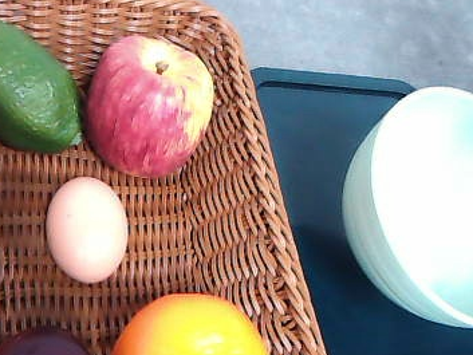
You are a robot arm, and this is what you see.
In camera coordinates, the green fruit seen at (7, 82) has a depth of 32 centimeters.
By my estimate, the red-yellow apple seen at (150, 97) is 32 centimeters from the camera.
From the image, the width of the egg seen at (87, 223) is estimated at 4 centimeters.
The red-yellow apple seen at (150, 97) is approximately 7 centimeters in width.
